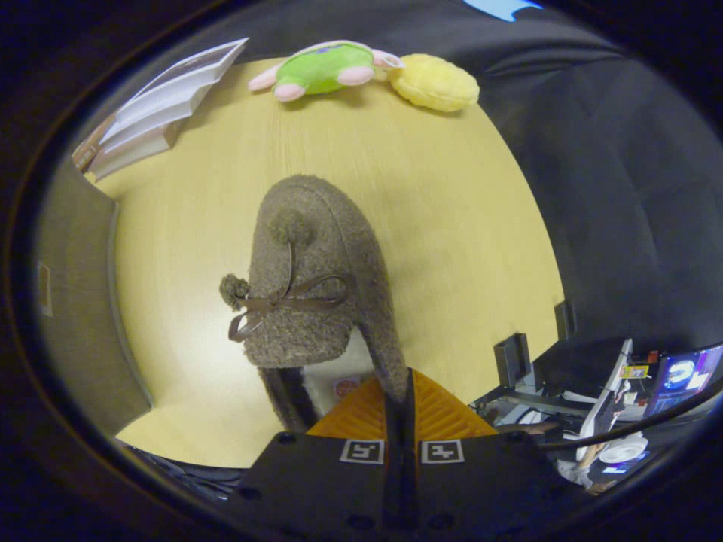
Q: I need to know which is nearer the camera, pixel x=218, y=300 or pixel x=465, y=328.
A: Pixel x=218, y=300.
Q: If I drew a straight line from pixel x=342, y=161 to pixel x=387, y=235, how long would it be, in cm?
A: 12.3 cm.
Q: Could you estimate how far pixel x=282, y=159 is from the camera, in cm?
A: 25.3 cm.
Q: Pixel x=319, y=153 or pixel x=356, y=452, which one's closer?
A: Pixel x=356, y=452.
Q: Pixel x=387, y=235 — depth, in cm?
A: 26.3 cm.
